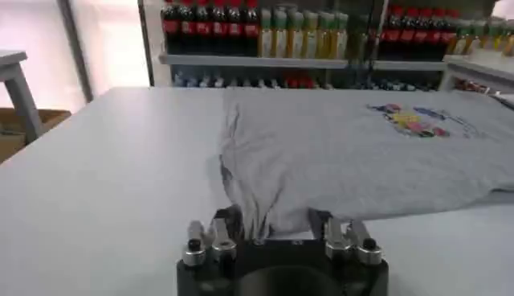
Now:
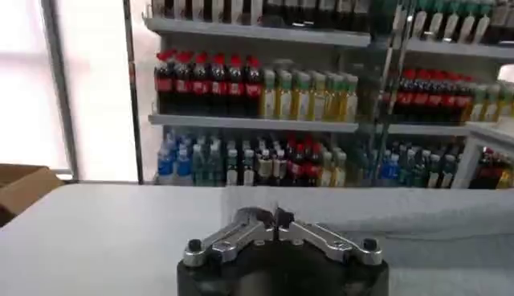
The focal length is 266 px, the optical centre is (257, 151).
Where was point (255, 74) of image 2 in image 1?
[253, 14]
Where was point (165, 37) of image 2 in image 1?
out of view
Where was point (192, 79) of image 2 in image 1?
[195, 20]
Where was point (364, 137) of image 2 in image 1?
[353, 75]
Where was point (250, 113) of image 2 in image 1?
[250, 52]
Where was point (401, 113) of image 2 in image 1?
[387, 50]
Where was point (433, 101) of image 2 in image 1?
[419, 37]
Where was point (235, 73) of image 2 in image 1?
[234, 14]
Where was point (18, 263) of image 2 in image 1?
[111, 115]
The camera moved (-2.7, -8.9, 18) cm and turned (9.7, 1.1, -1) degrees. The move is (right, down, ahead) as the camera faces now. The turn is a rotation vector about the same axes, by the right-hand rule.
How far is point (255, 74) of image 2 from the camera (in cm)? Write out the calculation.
Match in image 1: (253, 14)
Lens distortion: small
With the camera's turn undone = (253, 14) rotated by (-9.7, -1.1, 1) degrees = (250, 67)
Parallax in y = 67 - 74 = -7 px, too small to triangulate
Depth by eye: about 108.2 cm
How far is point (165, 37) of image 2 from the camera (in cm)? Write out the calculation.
Match in image 1: out of view, so can't triangulate
Depth by eye: about 127.6 cm
